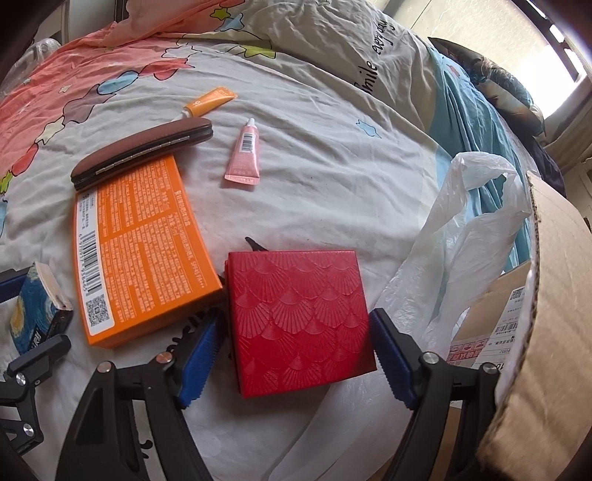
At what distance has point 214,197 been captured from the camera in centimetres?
14.1

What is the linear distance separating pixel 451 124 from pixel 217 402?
45.0cm

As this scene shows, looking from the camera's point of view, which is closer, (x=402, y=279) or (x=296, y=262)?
(x=296, y=262)

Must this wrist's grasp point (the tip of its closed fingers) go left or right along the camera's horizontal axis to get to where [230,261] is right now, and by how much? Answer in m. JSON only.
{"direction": "left", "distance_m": 0.031}

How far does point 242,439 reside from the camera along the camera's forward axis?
0.305 ft

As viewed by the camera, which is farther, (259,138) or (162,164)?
(259,138)

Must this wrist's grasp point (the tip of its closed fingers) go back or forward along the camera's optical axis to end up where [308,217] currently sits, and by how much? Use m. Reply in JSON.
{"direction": "forward", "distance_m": 0.026}

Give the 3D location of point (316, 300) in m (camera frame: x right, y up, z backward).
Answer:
(0.009, -0.022, -0.102)

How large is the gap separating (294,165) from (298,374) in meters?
0.148

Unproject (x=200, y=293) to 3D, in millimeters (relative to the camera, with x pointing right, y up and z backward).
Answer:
(-42, -18, -93)

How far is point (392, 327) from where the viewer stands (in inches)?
3.68

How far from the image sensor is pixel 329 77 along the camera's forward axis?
9.48 inches

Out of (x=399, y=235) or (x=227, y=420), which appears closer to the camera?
(x=227, y=420)

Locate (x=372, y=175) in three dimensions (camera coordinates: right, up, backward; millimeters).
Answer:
(71, 73, -196)

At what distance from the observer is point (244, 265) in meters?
0.099

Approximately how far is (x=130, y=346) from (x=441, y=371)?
14.5cm

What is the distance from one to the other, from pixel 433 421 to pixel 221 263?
126 mm

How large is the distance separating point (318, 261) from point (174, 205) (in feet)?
0.266

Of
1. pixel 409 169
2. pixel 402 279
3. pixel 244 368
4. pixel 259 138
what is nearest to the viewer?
pixel 244 368

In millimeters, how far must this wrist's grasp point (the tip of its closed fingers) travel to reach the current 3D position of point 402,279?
82

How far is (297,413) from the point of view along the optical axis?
107 mm

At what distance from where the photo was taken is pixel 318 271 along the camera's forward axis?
109mm

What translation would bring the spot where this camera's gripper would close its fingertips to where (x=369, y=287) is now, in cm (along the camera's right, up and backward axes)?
(4.9, 1.3, -2.3)

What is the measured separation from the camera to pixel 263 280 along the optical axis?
99mm

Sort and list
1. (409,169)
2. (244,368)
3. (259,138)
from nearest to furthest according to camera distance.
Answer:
(244,368) < (259,138) < (409,169)

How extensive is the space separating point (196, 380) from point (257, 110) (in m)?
0.215

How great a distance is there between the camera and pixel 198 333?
9.0cm
